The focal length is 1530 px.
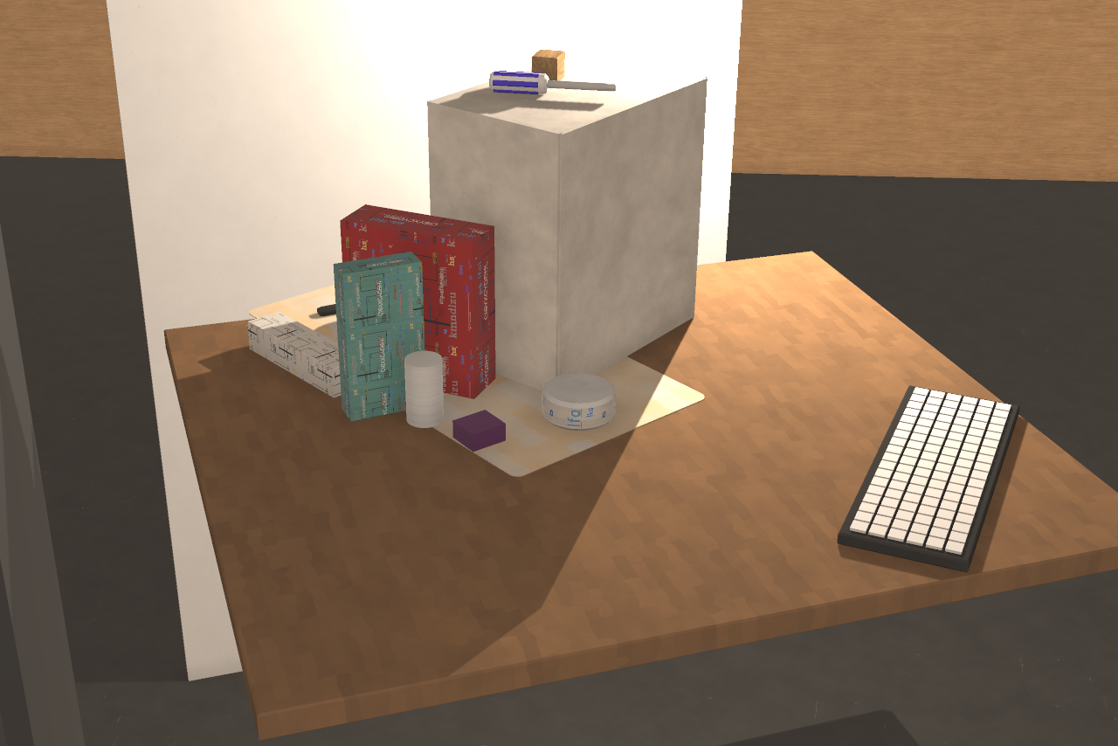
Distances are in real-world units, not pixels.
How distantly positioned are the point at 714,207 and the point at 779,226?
2063mm

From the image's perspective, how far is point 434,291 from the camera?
1.772 metres

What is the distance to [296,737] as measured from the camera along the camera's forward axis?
97.53 inches

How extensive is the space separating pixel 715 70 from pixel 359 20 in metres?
0.578

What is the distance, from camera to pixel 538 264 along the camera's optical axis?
1.766 m

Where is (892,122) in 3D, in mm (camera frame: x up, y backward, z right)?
(797, -4882, 1062)

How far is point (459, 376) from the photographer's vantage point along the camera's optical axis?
1.807 m

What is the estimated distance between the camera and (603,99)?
5.910 ft

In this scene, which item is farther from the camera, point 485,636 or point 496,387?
point 496,387

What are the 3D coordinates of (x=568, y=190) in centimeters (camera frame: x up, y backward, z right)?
(20.4, -171.8, 1.0)

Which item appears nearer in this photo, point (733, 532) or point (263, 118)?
point (733, 532)

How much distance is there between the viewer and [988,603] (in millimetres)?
2834

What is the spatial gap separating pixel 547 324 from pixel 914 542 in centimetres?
50.9

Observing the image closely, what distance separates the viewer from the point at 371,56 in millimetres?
2238

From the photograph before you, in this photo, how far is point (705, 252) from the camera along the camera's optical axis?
256.3cm

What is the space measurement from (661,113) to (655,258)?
18.6cm

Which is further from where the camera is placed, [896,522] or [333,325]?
[333,325]

